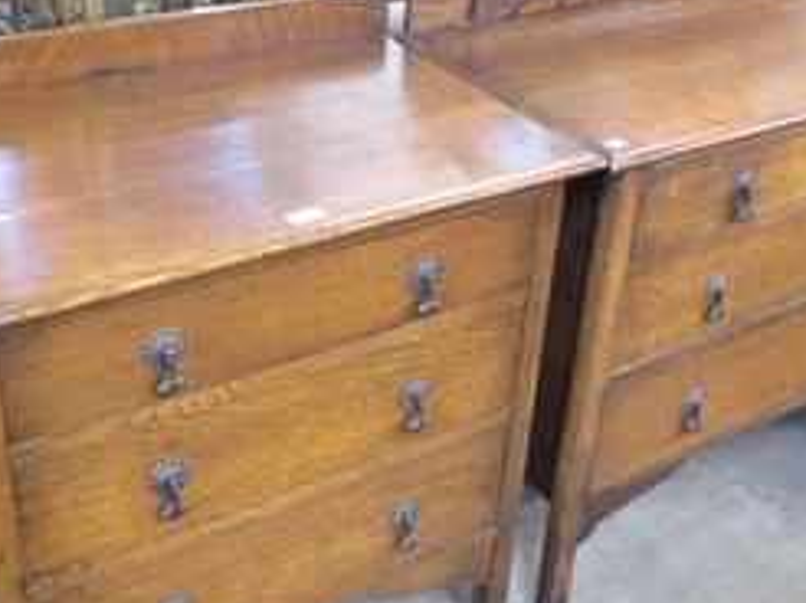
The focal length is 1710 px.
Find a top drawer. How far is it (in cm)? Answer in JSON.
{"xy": [253, 316], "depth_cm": 181.6}
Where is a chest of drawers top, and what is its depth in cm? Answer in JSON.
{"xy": [139, 155], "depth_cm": 187.1}
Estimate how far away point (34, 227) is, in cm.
171.9
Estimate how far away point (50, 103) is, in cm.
195.9
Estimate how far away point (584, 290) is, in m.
2.173
